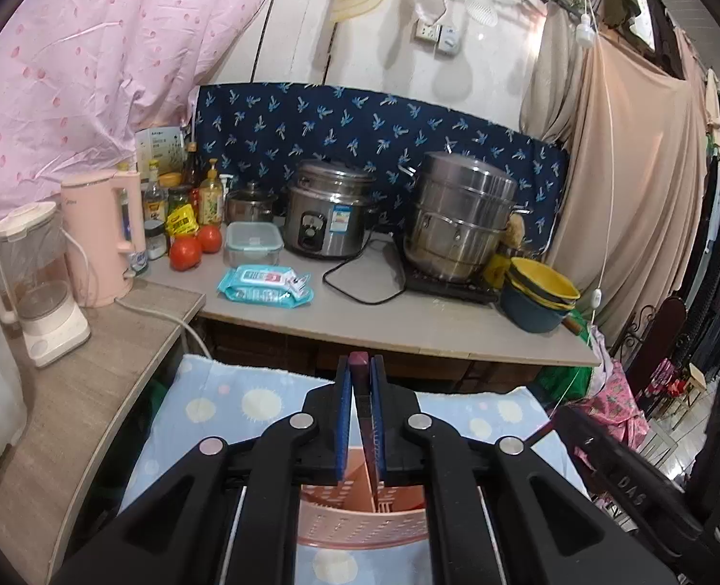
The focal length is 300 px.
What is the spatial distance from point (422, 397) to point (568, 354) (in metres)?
0.491

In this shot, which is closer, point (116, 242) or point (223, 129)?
point (116, 242)

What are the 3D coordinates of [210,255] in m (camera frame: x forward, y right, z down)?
(0.724, -0.405, -0.098)

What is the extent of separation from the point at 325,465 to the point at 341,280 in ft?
2.284

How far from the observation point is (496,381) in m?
0.801

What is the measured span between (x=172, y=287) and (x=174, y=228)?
32.3 centimetres

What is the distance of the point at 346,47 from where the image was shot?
817 mm

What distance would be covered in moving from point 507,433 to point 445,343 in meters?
0.236

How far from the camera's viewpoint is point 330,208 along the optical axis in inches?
29.14

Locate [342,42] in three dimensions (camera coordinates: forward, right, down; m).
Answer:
(0.804, -0.064, -0.927)

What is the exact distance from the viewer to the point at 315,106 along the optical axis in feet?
2.768

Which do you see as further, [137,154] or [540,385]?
[540,385]

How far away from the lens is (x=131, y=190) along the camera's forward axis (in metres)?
0.371

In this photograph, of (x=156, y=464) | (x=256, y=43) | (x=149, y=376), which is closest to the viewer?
(x=156, y=464)

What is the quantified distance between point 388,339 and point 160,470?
466 mm

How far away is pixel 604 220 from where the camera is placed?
2.733 ft

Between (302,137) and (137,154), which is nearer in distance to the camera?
(137,154)

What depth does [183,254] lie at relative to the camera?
0.613m

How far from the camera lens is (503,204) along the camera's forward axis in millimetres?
672

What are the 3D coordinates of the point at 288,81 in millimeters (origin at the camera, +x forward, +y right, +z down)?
(877, -270, -784)

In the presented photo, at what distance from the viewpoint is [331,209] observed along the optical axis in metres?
0.742

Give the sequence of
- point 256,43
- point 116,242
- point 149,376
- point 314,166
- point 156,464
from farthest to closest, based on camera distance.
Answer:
point 256,43 > point 314,166 > point 116,242 > point 149,376 > point 156,464

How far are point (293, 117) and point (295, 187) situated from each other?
0.338 meters
